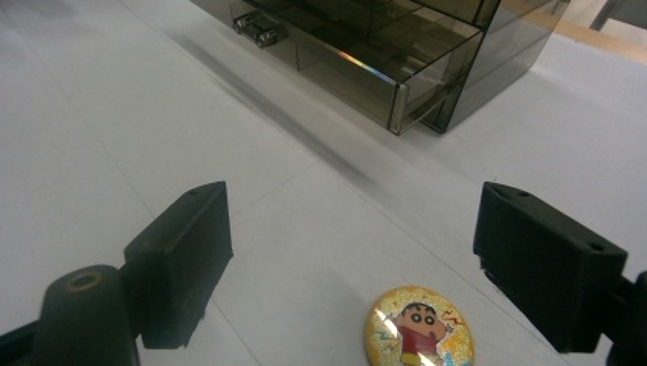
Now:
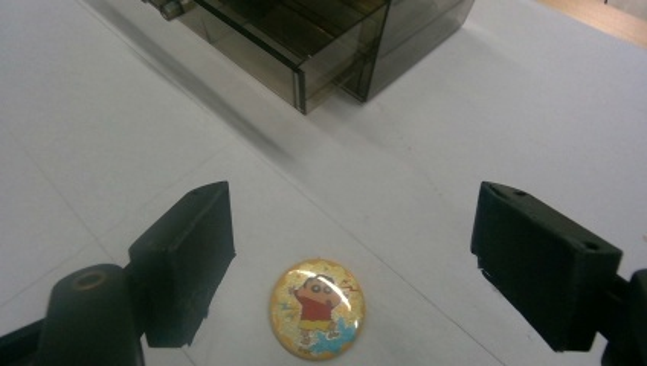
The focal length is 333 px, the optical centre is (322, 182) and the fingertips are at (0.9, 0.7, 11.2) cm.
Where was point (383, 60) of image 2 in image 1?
[467, 91]
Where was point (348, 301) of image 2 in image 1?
[454, 335]
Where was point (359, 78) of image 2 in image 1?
[439, 109]
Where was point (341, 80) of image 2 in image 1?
[422, 111]
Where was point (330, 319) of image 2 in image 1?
[436, 354]
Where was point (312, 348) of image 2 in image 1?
out of view
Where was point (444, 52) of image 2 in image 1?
[515, 92]
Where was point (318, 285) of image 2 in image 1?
[418, 315]
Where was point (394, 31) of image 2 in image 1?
[480, 62]
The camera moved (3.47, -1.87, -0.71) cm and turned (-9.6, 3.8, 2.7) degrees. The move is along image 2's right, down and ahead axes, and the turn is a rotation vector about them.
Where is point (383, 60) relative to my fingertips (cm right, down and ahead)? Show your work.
Same point in image 1: (467, 91)
Lens distortion: small
Corrected for the turn = (467, 91) rotated by (9.6, -3.8, -2.7) degrees = (444, 24)
Shift in x = 444 - 383 = 61 px
Pixels from centre = 444 - 322 = 122 px
Depth = (focal length * move right - pixels from centre * move ahead) / shift = (333 * 3.47 - 122 * (-0.71)) / 61 = (1155.51 - (-86.62)) / 61 = 1242.13 / 61 = 20.4 cm
Right of the camera = (x - centre x) * depth / focal length = (383 - 322) * 20.4 / 333 = 3.7 cm
Down from the camera = (y - centre y) * depth / focal length = (60 - 182) * 20.4 / 333 = -7.5 cm
From the fingertips = (right, down, depth) - fingertips = (3.7, -7.5, 20.4) - (0.9, 0.7, 11.2) = (2.8, -8.2, 9.2) cm
Between the fingers? no
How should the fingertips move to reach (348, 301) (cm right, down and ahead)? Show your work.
Same point in image 1: (454, 335)
Lens distortion: small
Corrected for the turn = (454, 335) rotated by (9.6, -3.8, -2.7) degrees = (428, 264)
Shift in x = 428 - 348 = 80 px
Pixels from centre = 428 - 322 = 106 px
Depth = (focal length * move right - pixels from centre * move ahead) / shift = (333 * 3.47 - 106 * (-0.71)) / 80 = (1155.51 - (-75.26)) / 80 = 1230.77 / 80 = 15.4 cm
Right of the camera = (x - centre x) * depth / focal length = (348 - 322) * 15.4 / 333 = 1.2 cm
Down from the camera = (y - centre y) * depth / focal length = (301 - 182) * 15.4 / 333 = 5.5 cm
From the fingertips = (right, down, depth) - fingertips = (1.2, 5.5, 15.4) - (0.9, 0.7, 11.2) = (0.3, 4.8, 4.2) cm
Between the fingers? no
